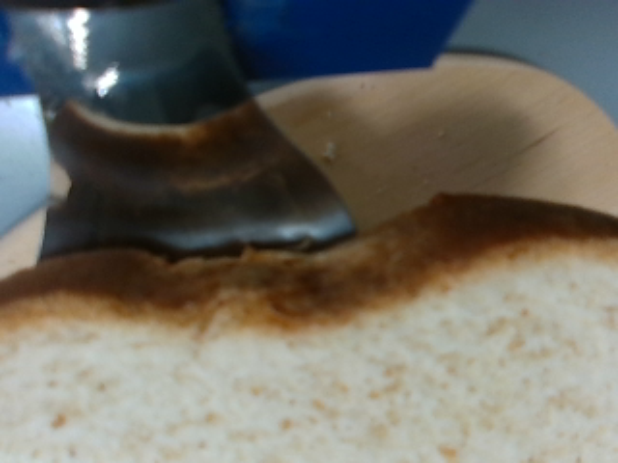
The point at (481, 45) lies at roughly 5.5 inches from the camera.
The estimated depth of the point at (537, 110) from the camera is 5.1 inches.
The picture puts the point at (495, 35) at a depth of 5.5 inches.
The distance between the camera and the point at (591, 197) comes out to 5.6 inches.
The point at (4, 147) has a depth from the camera of 4.5 inches.
The point at (570, 83) lies at roughly 5.1 inches from the camera.
